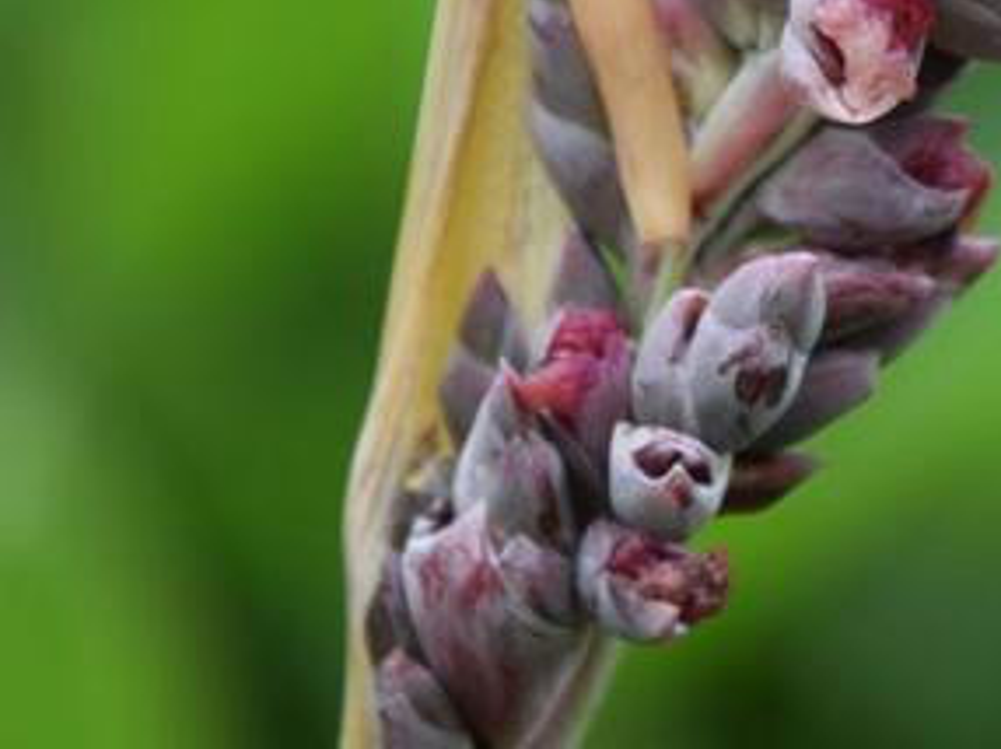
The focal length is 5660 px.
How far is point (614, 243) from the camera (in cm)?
29.3
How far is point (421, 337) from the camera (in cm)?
29.8
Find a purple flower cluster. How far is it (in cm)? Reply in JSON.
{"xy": [810, 96], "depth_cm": 27.3}
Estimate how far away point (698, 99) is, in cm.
29.4
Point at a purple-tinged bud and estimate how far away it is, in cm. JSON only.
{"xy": [876, 187], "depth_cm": 28.2}
